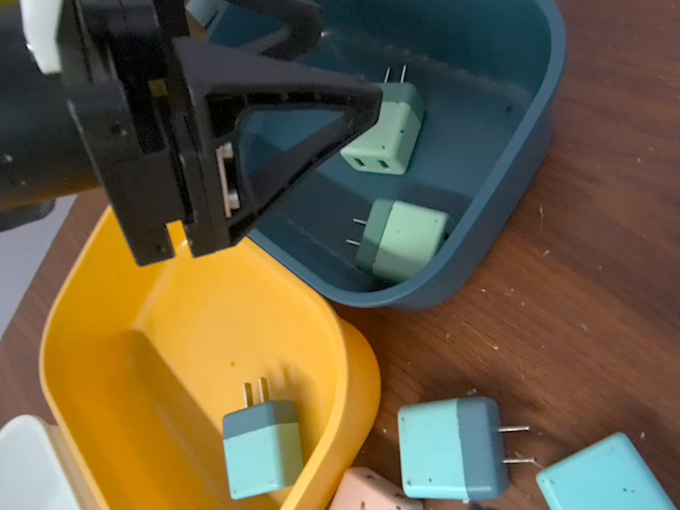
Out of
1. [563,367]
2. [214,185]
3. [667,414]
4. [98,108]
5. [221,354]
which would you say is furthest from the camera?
[221,354]

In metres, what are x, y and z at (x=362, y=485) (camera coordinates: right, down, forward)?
(0.012, 0.107, 0.212)

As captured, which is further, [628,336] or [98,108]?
[628,336]

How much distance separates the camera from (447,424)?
0.199 meters

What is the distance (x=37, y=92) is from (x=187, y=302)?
0.231 metres

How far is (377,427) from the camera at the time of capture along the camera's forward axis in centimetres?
24.7

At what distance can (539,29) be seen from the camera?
21.3 cm

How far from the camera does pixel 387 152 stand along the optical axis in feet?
0.882

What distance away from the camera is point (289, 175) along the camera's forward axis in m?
0.179

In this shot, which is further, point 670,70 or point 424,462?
point 670,70

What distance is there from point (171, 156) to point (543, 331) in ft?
0.617

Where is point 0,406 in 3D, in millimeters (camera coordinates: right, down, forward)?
(-344, 144, 442)

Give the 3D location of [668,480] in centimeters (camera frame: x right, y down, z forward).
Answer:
(13.8, 8.9, 17.9)

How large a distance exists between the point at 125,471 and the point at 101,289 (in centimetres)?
13.2

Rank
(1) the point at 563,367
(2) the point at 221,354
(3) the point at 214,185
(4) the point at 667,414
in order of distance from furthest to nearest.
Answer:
(2) the point at 221,354 → (1) the point at 563,367 → (4) the point at 667,414 → (3) the point at 214,185

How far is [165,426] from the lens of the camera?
31.9cm

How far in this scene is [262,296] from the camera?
1.034ft

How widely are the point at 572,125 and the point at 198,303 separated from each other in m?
0.278

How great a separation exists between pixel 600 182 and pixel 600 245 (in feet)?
0.109

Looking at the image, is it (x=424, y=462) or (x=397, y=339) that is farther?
(x=397, y=339)

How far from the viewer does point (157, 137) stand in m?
0.138

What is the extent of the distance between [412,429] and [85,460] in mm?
200

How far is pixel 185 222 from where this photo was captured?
15.9 centimetres
